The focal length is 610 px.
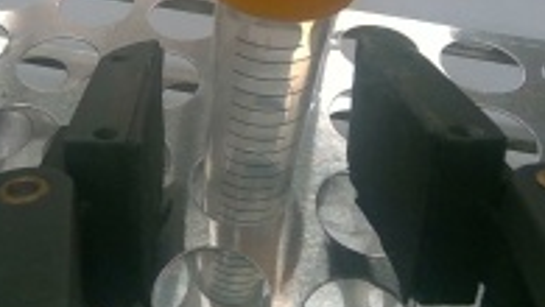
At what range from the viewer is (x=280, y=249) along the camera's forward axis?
10.7 cm

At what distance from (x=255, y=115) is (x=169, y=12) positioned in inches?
2.94

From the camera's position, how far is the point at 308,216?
102 mm

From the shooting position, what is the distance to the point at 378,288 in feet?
0.322

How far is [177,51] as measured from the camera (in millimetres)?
130

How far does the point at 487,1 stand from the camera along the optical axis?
289 millimetres

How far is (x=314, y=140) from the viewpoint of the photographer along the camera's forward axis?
112 millimetres

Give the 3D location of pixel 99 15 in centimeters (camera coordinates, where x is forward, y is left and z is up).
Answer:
(14.9, 4.4, 3.5)

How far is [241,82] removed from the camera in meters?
0.083

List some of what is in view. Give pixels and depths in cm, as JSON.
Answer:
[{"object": "orange-capped tube", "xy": [269, 79], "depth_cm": 8.2}]

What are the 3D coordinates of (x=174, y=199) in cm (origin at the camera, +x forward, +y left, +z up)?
(10.2, 1.6, -0.8)

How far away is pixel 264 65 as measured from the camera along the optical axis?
80 mm

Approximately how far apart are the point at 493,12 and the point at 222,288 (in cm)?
23.4
